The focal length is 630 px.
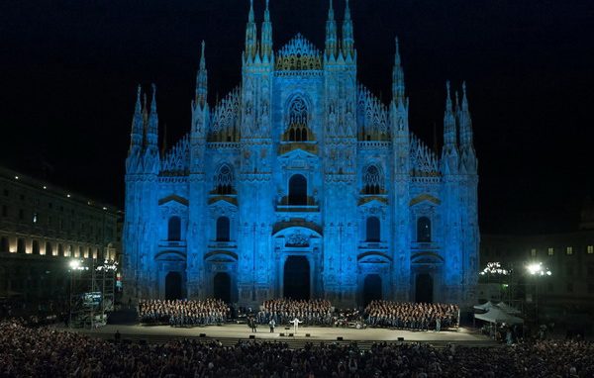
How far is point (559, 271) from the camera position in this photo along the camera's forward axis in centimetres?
6875

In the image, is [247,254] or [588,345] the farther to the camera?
[247,254]

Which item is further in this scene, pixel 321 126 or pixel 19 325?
pixel 321 126

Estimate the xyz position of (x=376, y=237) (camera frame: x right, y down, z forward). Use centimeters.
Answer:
(709, 436, 5578)

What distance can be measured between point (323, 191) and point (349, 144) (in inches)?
185

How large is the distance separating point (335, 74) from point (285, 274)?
18.4 m

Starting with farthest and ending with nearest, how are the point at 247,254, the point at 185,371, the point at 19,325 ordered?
1. the point at 247,254
2. the point at 19,325
3. the point at 185,371

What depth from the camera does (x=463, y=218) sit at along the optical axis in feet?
178

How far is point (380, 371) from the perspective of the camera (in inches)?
830

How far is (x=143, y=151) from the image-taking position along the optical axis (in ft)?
186

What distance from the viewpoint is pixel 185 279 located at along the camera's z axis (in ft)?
184

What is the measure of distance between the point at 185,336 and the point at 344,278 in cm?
1841

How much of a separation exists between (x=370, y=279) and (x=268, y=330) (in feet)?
49.0

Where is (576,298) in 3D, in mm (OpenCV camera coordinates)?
(29402, 11500, 65875)

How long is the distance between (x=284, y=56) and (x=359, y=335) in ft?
91.3

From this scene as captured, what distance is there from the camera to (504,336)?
130 feet

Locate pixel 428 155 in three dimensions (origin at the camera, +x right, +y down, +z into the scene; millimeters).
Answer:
(11775, -2977, 56250)

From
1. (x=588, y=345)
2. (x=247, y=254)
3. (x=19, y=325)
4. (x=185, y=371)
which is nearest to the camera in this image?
(x=185, y=371)

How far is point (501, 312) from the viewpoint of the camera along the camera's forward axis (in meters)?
38.7

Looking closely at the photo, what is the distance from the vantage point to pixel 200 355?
2333 cm

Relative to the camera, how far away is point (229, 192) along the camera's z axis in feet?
186

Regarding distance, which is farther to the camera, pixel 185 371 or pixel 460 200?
pixel 460 200

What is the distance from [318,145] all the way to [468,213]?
14.4 metres
